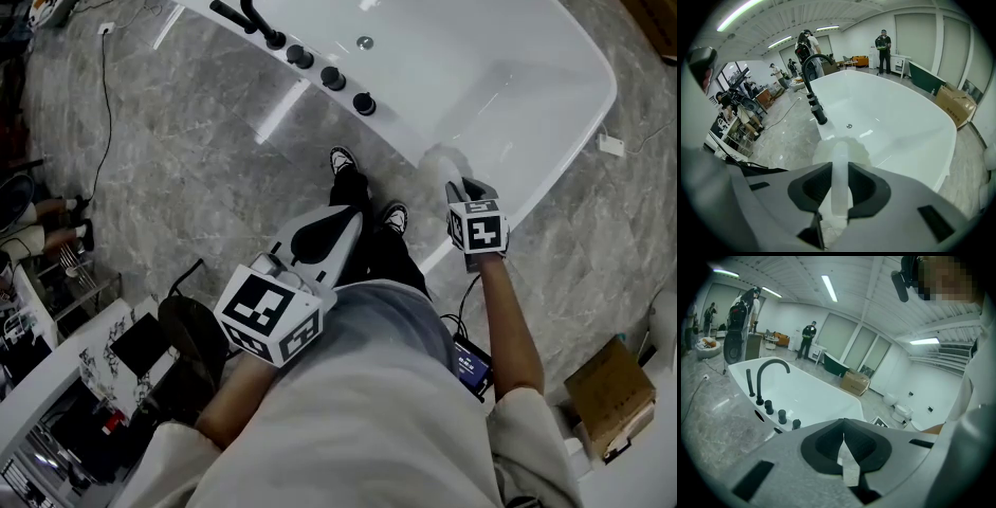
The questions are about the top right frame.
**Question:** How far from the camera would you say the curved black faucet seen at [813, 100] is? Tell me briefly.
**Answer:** The curved black faucet seen at [813, 100] is at a depth of 0.35 m.

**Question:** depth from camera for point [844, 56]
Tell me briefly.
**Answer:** Point [844, 56] is at a depth of 2.94 m.

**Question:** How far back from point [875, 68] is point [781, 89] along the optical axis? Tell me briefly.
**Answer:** In this image, point [781, 89] is behind point [875, 68] by roughly 0.52 m.

